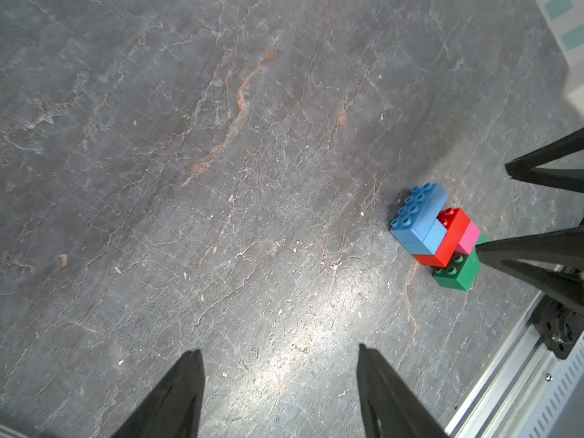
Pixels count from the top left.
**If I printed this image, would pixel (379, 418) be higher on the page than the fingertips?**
Nope.

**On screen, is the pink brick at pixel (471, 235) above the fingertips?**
Yep.

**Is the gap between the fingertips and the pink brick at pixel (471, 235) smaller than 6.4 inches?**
Nope.

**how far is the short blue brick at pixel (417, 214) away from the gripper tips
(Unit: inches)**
Distance is 9.4 inches.

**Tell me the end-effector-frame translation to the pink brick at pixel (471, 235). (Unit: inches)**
The TCP reaches the pink brick at pixel (471, 235) after a tool-frame translation of 8.6 inches right, 2.3 inches down and 7.5 inches forward.

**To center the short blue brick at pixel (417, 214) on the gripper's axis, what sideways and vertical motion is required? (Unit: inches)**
It's 5.8 inches right and 1.2 inches down.

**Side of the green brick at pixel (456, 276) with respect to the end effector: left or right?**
The answer is right.

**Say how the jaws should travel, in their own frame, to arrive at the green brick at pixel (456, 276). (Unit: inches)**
The gripper should go 7.7 inches right, 3.5 inches down and 6.5 inches forward.

